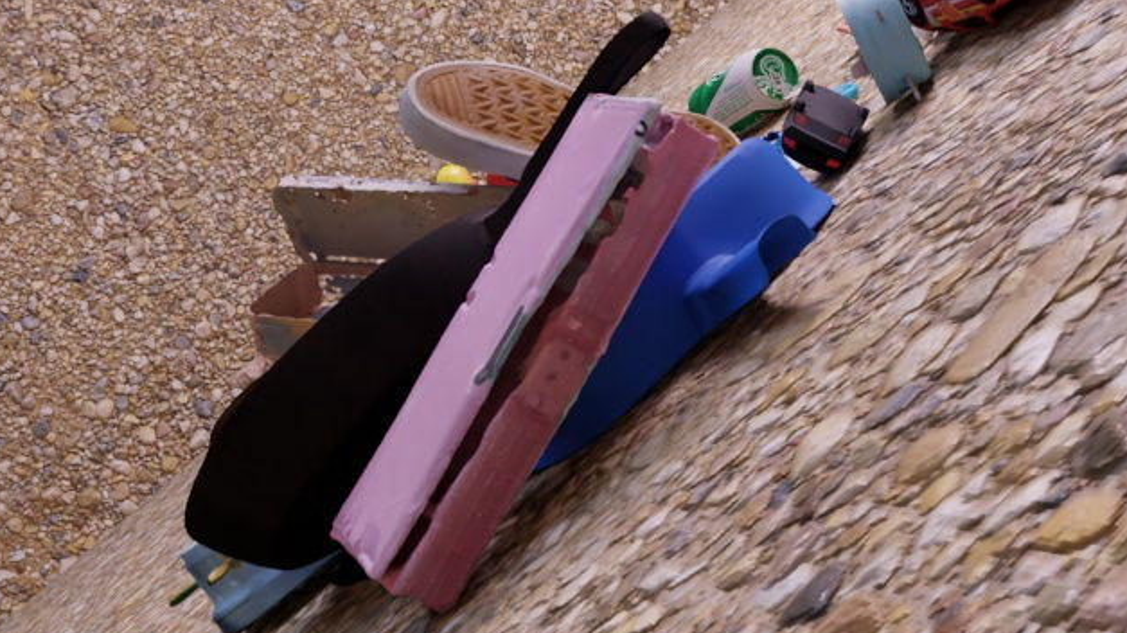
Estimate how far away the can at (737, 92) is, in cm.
129.7
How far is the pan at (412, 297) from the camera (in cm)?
83.9
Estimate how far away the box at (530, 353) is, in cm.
71.9
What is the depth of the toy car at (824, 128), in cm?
92.2
